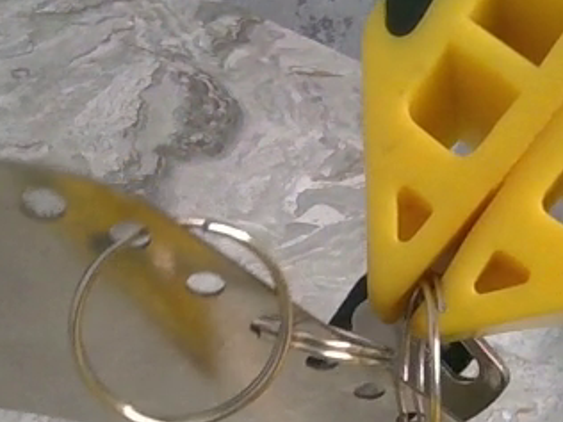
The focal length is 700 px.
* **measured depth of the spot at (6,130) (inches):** 17.7
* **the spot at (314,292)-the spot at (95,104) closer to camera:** spot at (314,292)
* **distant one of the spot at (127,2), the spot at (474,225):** spot at (127,2)
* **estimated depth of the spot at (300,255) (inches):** 17.1
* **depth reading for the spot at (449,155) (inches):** 3.3
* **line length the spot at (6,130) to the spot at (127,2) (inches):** 8.4
